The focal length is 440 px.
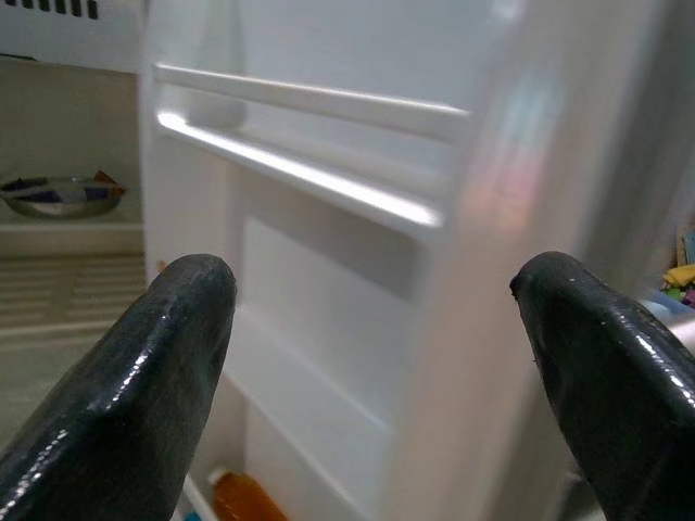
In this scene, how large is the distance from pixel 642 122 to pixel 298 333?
324mm

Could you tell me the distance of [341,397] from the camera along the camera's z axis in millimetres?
369

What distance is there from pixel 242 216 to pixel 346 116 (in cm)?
26.7

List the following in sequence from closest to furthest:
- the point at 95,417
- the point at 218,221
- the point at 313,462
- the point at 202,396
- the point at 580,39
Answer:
the point at 95,417 → the point at 202,396 → the point at 580,39 → the point at 313,462 → the point at 218,221

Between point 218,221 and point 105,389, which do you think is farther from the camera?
point 218,221

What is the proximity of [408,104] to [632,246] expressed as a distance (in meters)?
0.115

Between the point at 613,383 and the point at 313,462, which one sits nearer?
the point at 613,383

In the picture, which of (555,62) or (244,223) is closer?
(555,62)

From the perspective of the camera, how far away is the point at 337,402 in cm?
36.6

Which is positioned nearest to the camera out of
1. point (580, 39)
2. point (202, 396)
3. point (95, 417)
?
point (95, 417)

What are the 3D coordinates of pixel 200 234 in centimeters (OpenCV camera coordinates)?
(-15.5, -2.0, 46.1)

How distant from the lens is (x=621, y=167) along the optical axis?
0.548 feet

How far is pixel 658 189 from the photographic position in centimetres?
17.7

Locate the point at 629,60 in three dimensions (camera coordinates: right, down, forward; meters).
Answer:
(0.097, -0.067, 0.153)

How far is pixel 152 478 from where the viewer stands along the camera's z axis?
64 millimetres

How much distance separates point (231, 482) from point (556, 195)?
21.98 inches

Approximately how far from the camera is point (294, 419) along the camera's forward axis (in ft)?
1.137

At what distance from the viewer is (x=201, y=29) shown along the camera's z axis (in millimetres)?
389

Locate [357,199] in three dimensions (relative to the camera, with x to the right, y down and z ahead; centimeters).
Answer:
(0.5, -3.2, 25.5)

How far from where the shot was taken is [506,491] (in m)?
0.225

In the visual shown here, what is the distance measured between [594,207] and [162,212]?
38.8cm

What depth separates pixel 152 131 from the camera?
1.340 feet

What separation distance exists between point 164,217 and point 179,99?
11.7 cm
